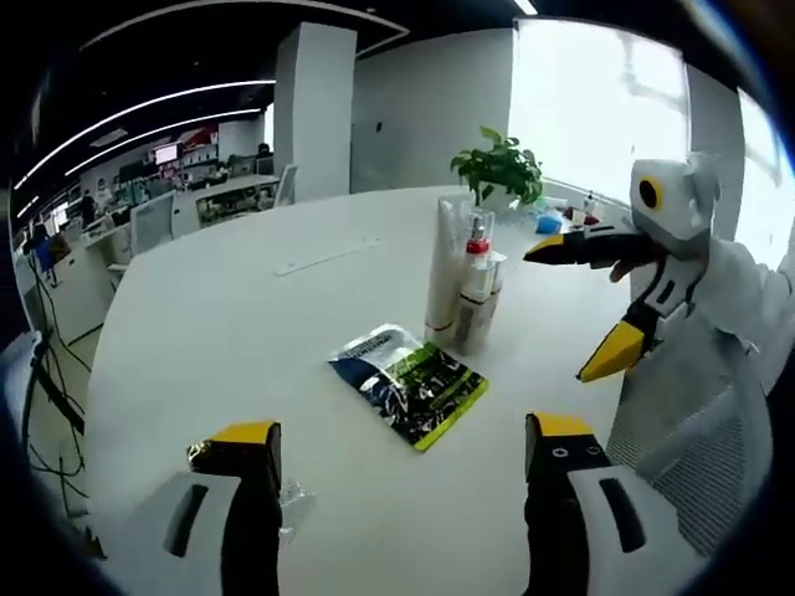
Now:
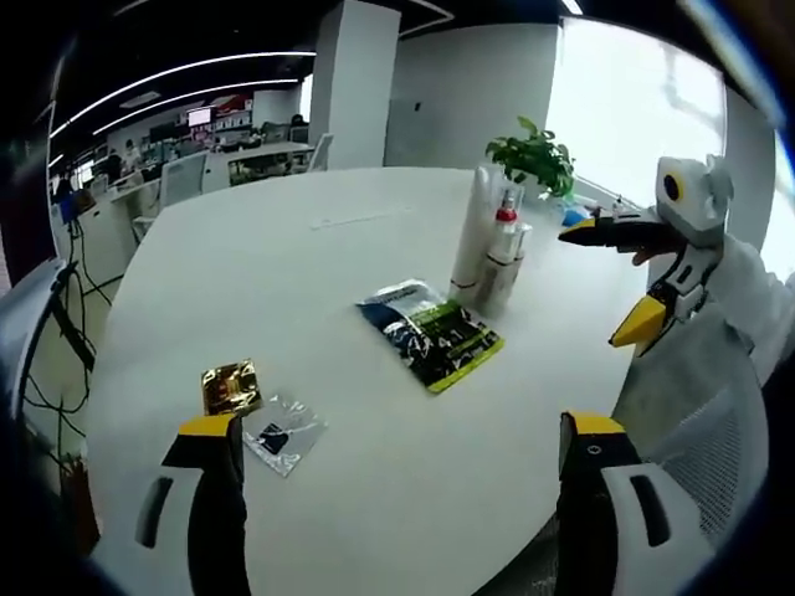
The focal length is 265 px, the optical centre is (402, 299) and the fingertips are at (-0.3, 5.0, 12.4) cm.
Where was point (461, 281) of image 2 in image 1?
[436, 323]
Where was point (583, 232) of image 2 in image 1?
[552, 250]
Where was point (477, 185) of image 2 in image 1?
[442, 223]
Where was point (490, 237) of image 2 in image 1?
[461, 275]
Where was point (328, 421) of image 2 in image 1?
[315, 491]
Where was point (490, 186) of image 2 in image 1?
[456, 220]
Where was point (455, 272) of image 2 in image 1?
[429, 315]
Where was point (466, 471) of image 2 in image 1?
[462, 525]
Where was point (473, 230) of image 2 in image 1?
[443, 270]
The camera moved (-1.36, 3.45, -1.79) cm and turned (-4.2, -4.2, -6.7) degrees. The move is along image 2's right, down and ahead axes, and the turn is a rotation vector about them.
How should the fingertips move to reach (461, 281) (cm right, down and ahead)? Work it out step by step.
Match in image 1: (436, 323)
Lens distortion: small
With the camera's turn undone = (436, 323) rotated by (4.2, 4.2, 6.7) degrees = (454, 309)
Shift in y = 309 - 281 = 28 px
Pixels from centre = 309 - 299 = 10 px
Depth = (focal length * move down - pixels from centre * move ahead) / shift = (265 * 3.45 - 10 * (-1.79)) / 28 = (914.25 - (-17.9)) / 28 = 932.15 / 28 = 33.3 cm
Right of the camera = (x - centre x) * depth / focal length = (461 - 402) * 33.3 / 265 = 7.4 cm
Down from the camera = (y - centre y) * depth / focal length = (281 - 299) * 33.3 / 265 = -2.3 cm
Offset = (right, down, depth) - fingertips = (7.4, -2.3, 33.3) - (-0.3, 5.0, 12.4) = (7.7, -7.3, 20.9) cm
Would the fingertips close on that exact spot? no
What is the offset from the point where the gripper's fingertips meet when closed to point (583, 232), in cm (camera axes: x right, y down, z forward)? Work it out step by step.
Match in image 1: (552, 250)
Lens distortion: too large to triangulate
Estimated depth ≈ 22.4 cm
Right of the camera ≈ 18.9 cm
Down from the camera ≈ -7.0 cm
Offset = (right, down, depth) - fingertips = (18.9, -7.0, 22.4) - (-0.3, 5.0, 12.4) = (19.2, -12.0, 10.0) cm
Would the fingertips close on that exact spot? no
